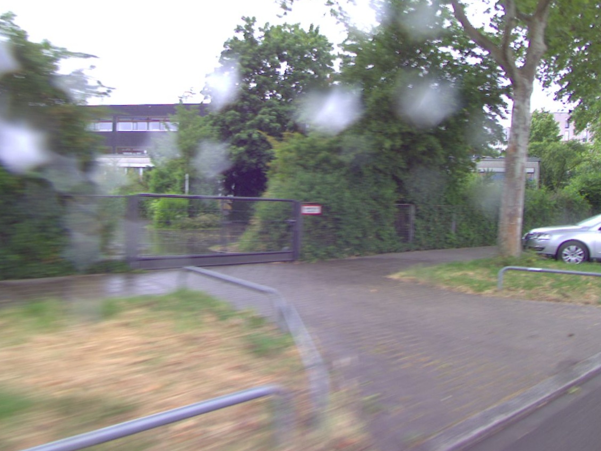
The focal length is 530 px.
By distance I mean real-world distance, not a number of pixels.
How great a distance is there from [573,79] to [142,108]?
53.2 m

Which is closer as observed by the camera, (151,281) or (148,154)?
(151,281)

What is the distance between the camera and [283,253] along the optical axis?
11667 mm

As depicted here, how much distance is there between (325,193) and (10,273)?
280 inches

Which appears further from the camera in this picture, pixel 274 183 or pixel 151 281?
pixel 274 183

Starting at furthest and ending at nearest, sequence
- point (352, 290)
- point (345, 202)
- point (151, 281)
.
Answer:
point (345, 202)
point (352, 290)
point (151, 281)

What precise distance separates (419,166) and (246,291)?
8.95m

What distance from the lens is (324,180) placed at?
12714 millimetres

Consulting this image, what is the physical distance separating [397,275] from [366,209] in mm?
3559

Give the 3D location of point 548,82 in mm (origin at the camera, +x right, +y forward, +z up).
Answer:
(9193, 20349, 5161)

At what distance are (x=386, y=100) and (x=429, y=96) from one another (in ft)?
3.42

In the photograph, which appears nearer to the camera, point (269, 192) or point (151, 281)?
point (151, 281)

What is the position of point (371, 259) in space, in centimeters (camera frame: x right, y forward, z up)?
(165, 1269, -76)

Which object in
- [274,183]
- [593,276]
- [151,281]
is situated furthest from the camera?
[274,183]

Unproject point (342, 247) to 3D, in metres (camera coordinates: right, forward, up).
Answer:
(0.98, 12.95, -0.51)

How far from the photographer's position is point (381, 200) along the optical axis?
14013 mm

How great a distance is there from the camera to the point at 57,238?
8144 millimetres

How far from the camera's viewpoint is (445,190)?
15827 millimetres

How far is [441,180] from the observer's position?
51.5ft

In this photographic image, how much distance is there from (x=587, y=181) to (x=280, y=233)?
18839 millimetres

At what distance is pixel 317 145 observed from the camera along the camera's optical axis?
13315 mm

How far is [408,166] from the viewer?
15.5m

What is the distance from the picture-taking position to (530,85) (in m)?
11.4
